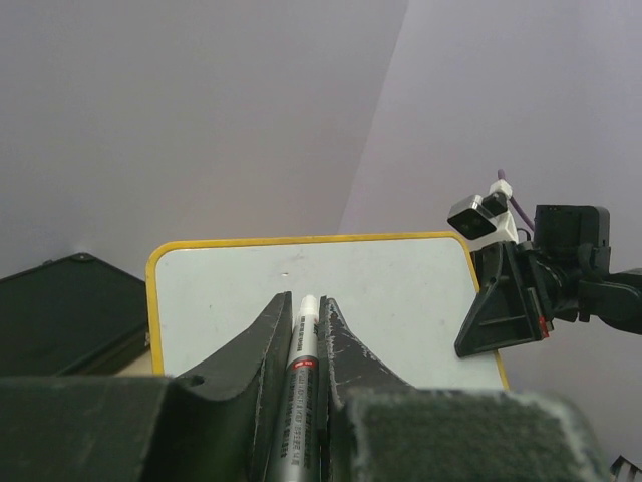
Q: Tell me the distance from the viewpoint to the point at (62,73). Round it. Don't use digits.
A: Fifty-two centimetres.
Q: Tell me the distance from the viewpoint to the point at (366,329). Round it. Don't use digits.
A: Thirty-one centimetres.
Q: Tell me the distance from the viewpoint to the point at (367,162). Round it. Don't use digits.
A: Ninety-nine centimetres.
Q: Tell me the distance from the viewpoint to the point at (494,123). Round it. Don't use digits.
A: Seventy-six centimetres.
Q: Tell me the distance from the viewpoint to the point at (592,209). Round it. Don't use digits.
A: Forty centimetres.
